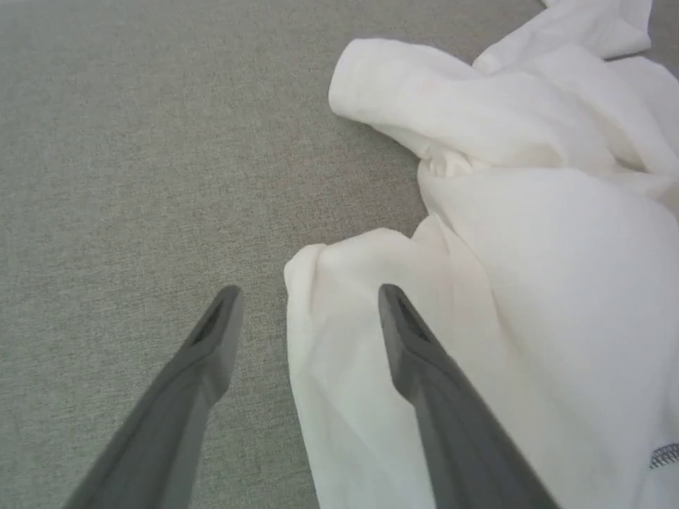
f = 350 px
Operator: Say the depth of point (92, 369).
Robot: About 14.4 centimetres from the camera.
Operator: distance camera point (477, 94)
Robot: Somewhere near 14.2 centimetres.
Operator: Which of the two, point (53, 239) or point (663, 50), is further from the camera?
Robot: Point (663, 50) is farther.
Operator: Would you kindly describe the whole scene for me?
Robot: A crumpled piece of white fabric lies on a plain grey surface, filling much of the right side of the view. Two dark gripper fingers reach in from the bottom edge. A small patch with a dark pattern is partly visible on the fabric near the lower right.
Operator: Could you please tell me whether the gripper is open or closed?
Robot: The gripper is open, with a gap between its two fingers.
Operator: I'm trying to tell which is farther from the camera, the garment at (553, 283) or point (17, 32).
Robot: It would be point (17, 32).
